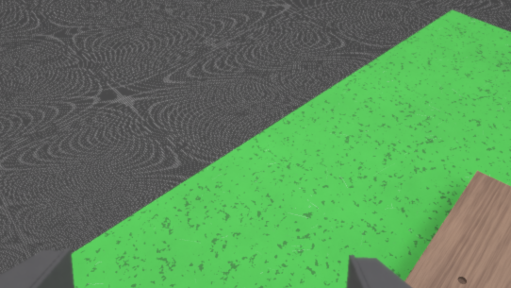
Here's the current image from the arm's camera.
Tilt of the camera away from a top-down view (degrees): 44 degrees
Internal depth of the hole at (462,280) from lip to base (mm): 3 millimetres
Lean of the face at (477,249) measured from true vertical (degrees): 90 degrees
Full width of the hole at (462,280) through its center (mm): 6 millimetres
